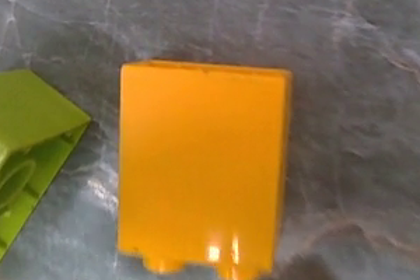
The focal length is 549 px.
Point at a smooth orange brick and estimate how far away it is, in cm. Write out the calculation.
Pixel: (203, 167)
Endpoints: (194, 264), (206, 65)
Size in pixels = sqrt((206 - 194)**2 + (264 - 65)**2) = 199 px
Real size ~ 3.9 cm
Depth = focal length * real size / size in pixels = 549 * 3.9 / 199 = 10.8 cm
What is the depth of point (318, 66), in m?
0.113
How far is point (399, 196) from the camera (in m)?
0.115
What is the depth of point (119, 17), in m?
0.118
